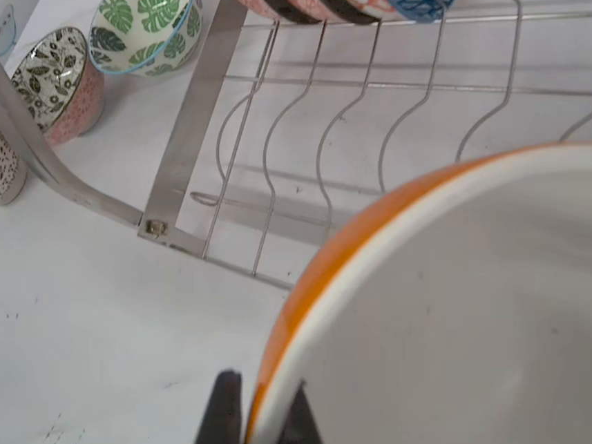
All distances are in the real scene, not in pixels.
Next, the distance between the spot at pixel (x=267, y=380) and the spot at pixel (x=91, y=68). Looks like 15.2in.
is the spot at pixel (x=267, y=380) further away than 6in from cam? No.
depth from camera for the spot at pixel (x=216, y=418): The camera is 3.3in from the spot at pixel (x=216, y=418).
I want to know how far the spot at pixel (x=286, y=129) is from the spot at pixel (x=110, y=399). Roughly 8.6in in a straight line.
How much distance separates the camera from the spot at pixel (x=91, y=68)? About 15.3in.
